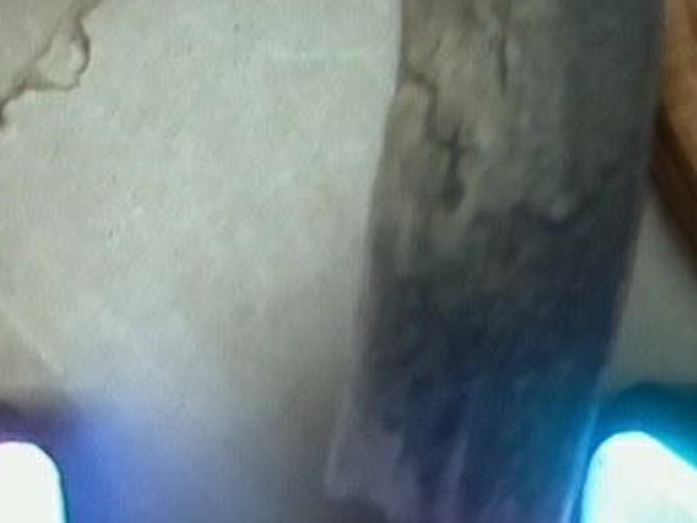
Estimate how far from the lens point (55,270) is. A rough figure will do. 7 centimeters
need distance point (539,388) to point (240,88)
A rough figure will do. 4 centimeters
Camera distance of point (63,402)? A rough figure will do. 7 centimeters
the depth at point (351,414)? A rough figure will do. 6 centimeters
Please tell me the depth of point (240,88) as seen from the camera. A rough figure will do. 7 centimeters
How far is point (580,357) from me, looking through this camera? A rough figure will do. 6 centimeters
